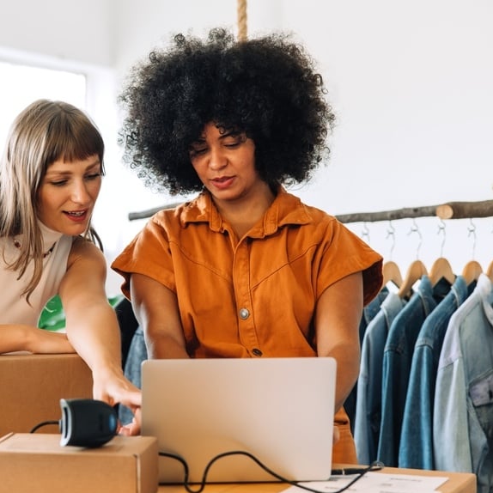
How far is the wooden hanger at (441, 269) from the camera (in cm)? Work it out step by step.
Edge pixels: (437, 258), (436, 283)
Actual size ≈ 7.5 cm
Apparent size = √((437 − 436)² + (283 − 258)²) = 25 px
Focal length ≈ 990 px
Distance from the camera = focal length × actual size ÷ apparent size = 990 × 7.5 ÷ 25 = 297.0 cm
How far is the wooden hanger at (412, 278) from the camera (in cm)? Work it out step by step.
Edge pixels: (424, 263), (398, 294)
Actual size ≈ 12.1 cm
Apparent size = √((424 − 398)² + (294 − 263)²) = 40 px
Distance from the camera = focal length × actual size ÷ apparent size = 990 × 12.1 ÷ 40 = 299.5 cm
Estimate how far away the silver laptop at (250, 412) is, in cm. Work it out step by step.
Edge pixels: (140, 418), (334, 417)
Actual size ≈ 30.3 cm
Apparent size = √((334 − 140)² + (418 − 417)²) = 194 px
Distance from the camera = focal length × actual size ÷ apparent size = 990 × 30.3 ÷ 194 = 154.6 cm
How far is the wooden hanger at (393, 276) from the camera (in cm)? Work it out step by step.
Edge pixels: (396, 262), (396, 286)
Actual size ≈ 7.5 cm
Apparent size = 286 − 262 = 24 px
Distance from the camera = focal length × actual size ÷ apparent size = 990 × 7.5 ÷ 24 = 309.4 cm
